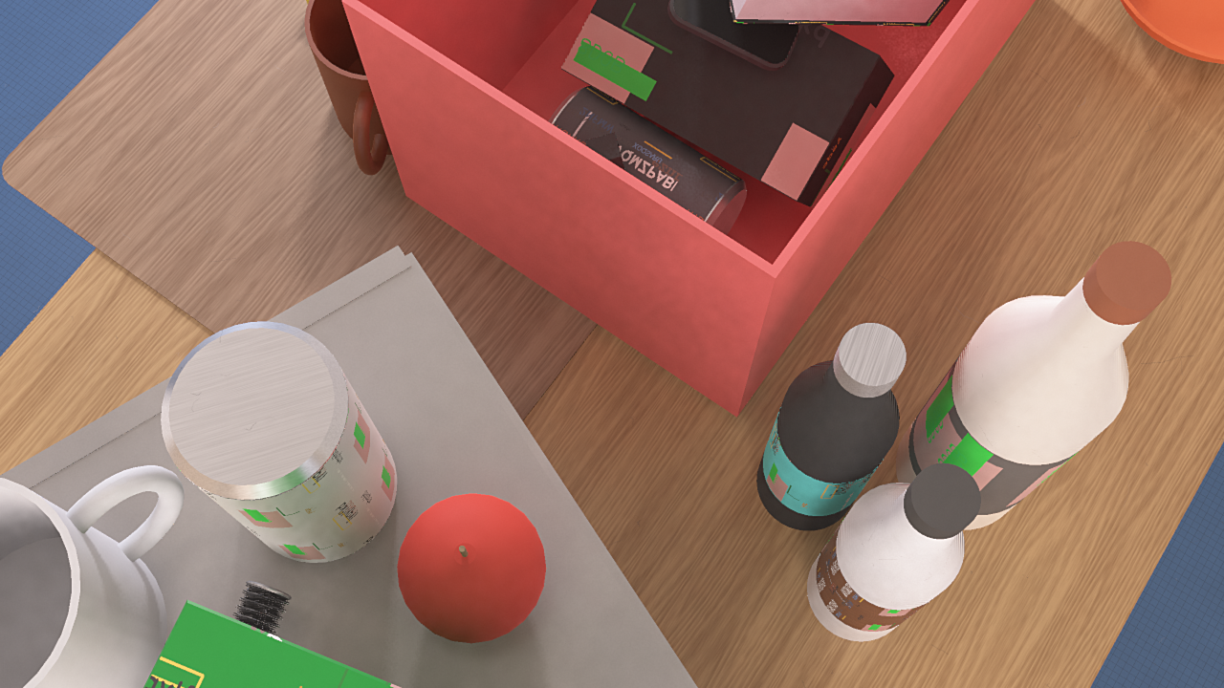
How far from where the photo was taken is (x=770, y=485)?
780mm

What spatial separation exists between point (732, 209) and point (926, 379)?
0.526ft

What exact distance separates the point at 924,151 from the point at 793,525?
0.262 metres

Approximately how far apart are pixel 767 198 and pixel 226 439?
1.612 ft

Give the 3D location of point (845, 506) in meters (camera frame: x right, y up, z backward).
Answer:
(0.133, -0.093, -0.777)

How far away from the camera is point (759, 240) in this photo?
876 mm

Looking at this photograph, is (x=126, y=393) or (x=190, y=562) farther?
(x=126, y=393)

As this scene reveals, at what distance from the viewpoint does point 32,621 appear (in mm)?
570

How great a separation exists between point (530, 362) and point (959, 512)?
0.339 m

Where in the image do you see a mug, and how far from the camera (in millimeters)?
[103,587], 504 millimeters

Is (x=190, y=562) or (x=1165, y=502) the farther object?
(x=1165, y=502)

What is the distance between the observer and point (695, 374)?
820 mm

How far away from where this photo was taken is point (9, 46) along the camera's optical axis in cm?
177.6

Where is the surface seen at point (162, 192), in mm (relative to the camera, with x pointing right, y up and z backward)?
(-295, 99, -893)

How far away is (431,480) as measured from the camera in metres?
0.594

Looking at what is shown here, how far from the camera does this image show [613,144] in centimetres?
80.6

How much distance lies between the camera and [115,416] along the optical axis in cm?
60.5

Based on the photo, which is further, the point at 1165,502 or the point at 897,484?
the point at 1165,502
